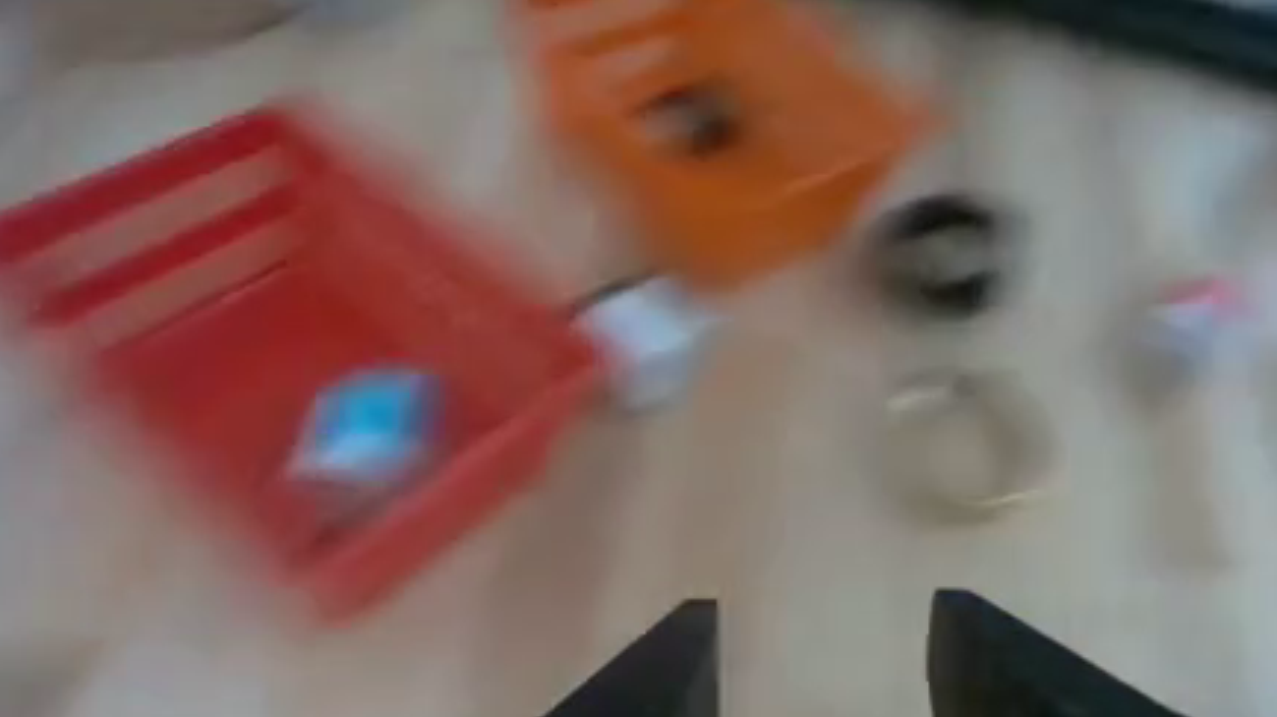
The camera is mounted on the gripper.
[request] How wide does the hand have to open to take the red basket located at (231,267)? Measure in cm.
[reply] 10.9cm
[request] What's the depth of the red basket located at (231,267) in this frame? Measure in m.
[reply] 0.328m
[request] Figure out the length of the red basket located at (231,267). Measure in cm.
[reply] 15.4cm
